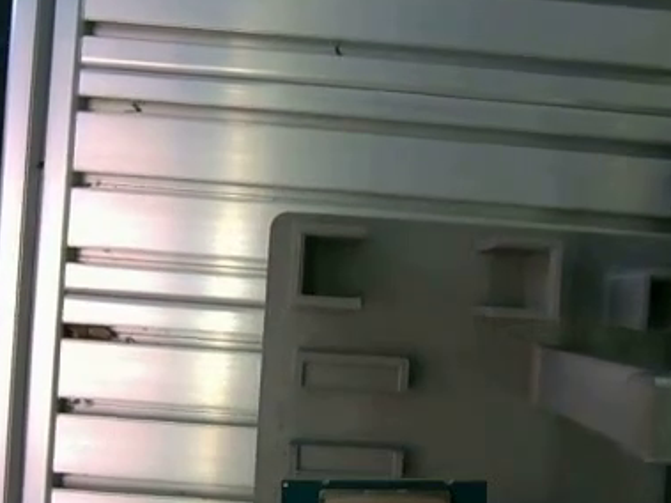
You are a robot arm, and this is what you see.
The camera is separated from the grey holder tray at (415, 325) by 36.3 cm.
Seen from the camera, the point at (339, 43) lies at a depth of 37.8 cm.
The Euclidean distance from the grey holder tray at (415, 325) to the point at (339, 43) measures 15.4 cm.
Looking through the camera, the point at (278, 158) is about 37.3 cm away.
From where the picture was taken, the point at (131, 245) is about 36.9 cm away.
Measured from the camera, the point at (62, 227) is 36.9 cm away.
